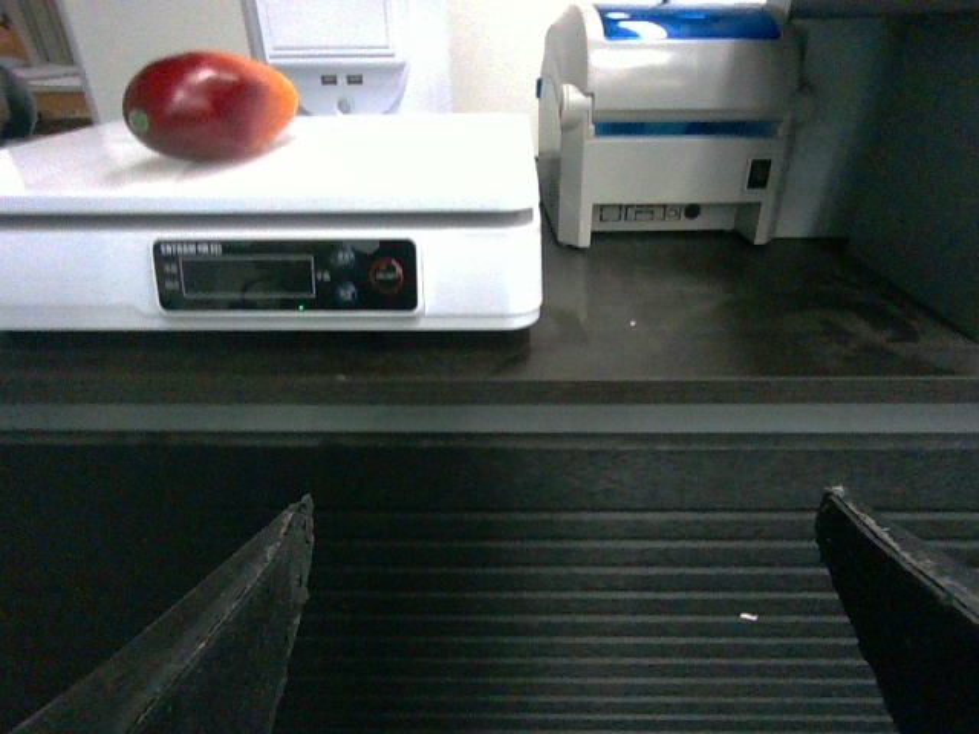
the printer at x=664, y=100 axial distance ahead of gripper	39.9cm
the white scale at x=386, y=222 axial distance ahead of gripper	22.2cm
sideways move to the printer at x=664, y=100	Right 10.1cm
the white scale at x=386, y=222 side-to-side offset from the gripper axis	Left 6.7cm
